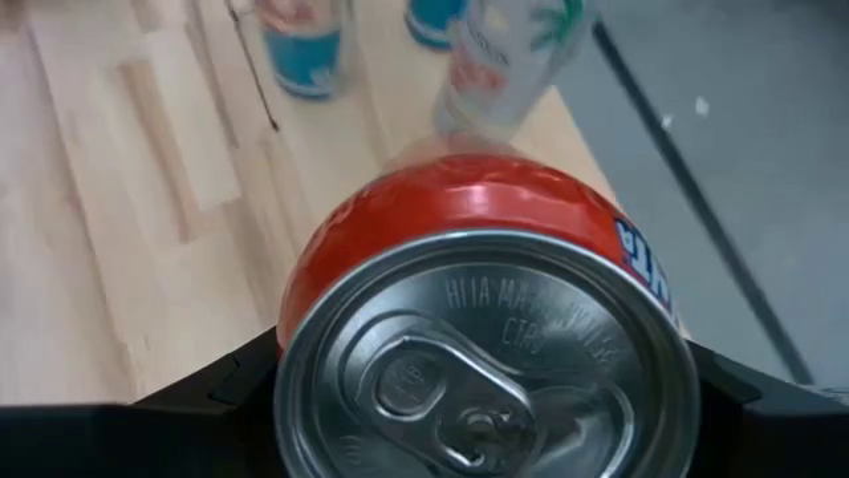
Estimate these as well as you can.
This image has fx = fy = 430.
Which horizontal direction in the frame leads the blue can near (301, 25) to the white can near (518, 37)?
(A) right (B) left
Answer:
(A) right
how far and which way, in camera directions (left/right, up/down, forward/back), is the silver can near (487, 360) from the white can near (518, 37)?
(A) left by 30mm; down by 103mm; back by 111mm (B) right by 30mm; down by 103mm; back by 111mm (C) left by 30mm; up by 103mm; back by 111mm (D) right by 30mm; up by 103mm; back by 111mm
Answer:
(A) left by 30mm; down by 103mm; back by 111mm
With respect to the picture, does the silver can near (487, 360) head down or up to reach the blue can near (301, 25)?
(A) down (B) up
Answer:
(B) up
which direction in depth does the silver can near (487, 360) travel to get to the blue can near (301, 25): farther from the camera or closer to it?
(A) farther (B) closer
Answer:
(A) farther
